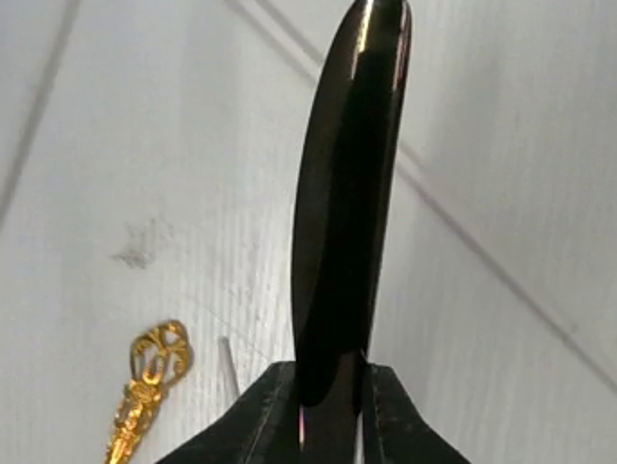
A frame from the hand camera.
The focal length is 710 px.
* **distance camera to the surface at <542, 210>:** 0.228 m
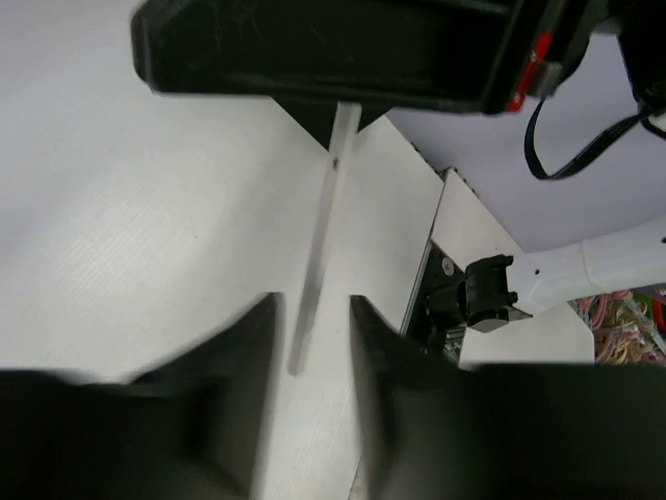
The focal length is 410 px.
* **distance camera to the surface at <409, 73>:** 0.096 m
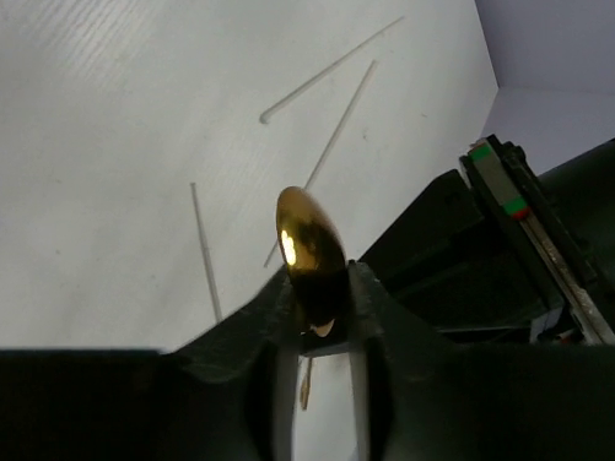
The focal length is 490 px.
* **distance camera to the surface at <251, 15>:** 0.338 m
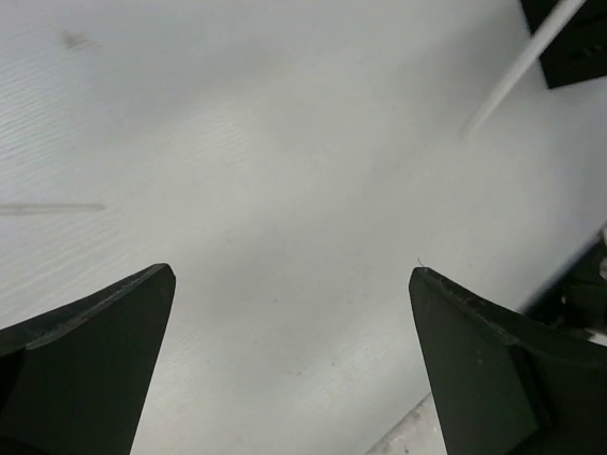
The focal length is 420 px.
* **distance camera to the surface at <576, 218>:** 0.551 m
